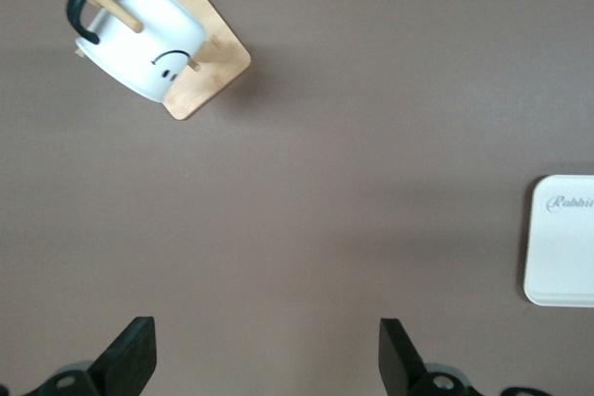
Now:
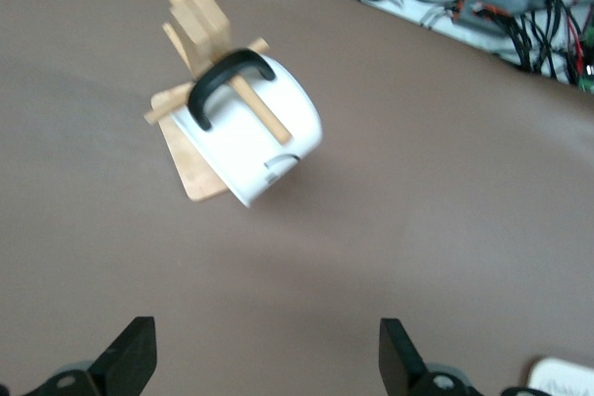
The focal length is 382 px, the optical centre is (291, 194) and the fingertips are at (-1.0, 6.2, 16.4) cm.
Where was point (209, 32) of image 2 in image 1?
out of view
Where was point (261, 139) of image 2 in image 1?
[141, 41]
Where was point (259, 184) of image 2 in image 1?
[159, 82]
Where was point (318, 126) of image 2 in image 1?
[189, 19]
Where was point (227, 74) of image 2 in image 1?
out of view
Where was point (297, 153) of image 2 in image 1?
[182, 48]
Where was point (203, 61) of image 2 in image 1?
out of view
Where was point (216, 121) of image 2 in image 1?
[102, 34]
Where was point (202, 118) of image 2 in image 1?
[87, 34]
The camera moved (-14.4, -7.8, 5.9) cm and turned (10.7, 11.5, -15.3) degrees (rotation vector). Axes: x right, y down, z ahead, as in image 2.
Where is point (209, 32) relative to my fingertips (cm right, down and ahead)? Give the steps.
Same point in image 1: out of view, so can't triangulate
Estimated depth ≈ 22.3 cm
Right of the camera = (x - centre x) · depth / focal length = (209 - 291) · 22.3 / 382 = -4.8 cm
Down from the camera = (y - centre y) · depth / focal length = (32 - 194) · 22.3 / 382 = -9.5 cm
From the fingertips = (right, down, depth) - fingertips = (-4.8, -9.5, 22.3) - (-1.0, 6.2, 16.4) = (-3.8, -15.7, 5.9) cm
Between the fingers? no
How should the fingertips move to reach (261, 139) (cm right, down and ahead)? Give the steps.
Same point in image 1: (141, 41)
Lens distortion: small
Corrected for the turn = (141, 41) rotated by (-10.7, -11.5, 15.3) degrees = (98, 64)
Parallax in x = 98 - 261 = -163 px
Pixels from centre = 98 - 291 = -193 px
Depth = (focal length · move right - pixels from centre · move ahead) / parallax = (382 · (-14.4) - (-193) · 5.9) / (-163) = (-5500.8 - (-1138.7)) / (-163) = -4362.1 / (-163) = 26.8 cm
Right of the camera = (x - centre x) · depth / focal length = (261 - 291) · 26.8 / 382 = -2.1 cm
Down from the camera = (y - centre y) · depth / focal length = (139 - 194) · 26.8 / 382 = -3.9 cm
From the fingertips = (right, down, depth) - fingertips = (-2.1, -3.9, 26.8) - (-1.0, 6.2, 16.4) = (-1.1, -10.1, 10.4) cm
Between the fingers? no
